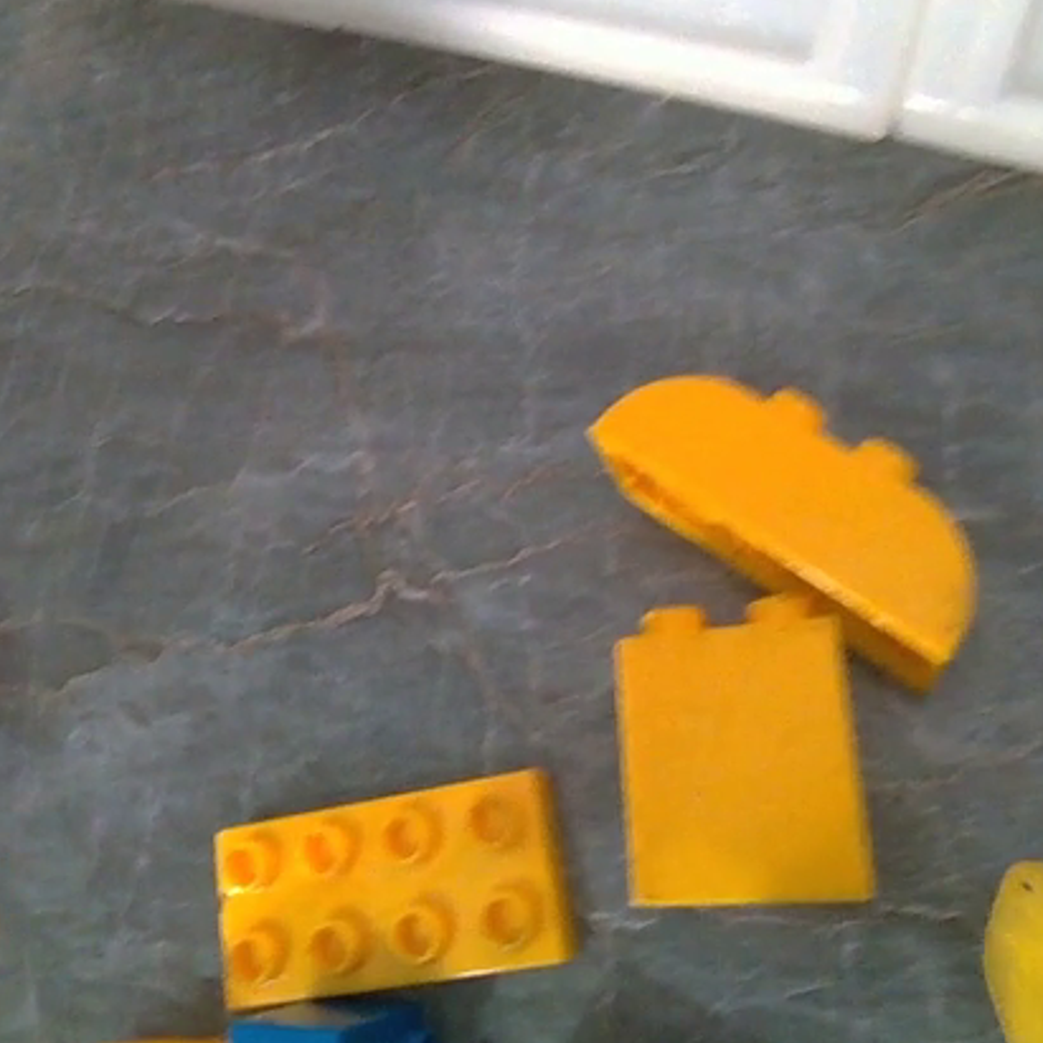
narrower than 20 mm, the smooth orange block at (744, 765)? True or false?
false

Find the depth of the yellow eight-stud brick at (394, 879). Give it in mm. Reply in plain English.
From the viewpoint of this photo, the yellow eight-stud brick at (394, 879) is 172 mm away.

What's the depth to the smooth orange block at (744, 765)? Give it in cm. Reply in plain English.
The smooth orange block at (744, 765) sits 13.9 cm from the camera.

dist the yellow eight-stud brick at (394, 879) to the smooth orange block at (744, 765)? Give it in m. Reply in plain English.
The Euclidean distance from the yellow eight-stud brick at (394, 879) to the smooth orange block at (744, 765) measures 0.068 m.

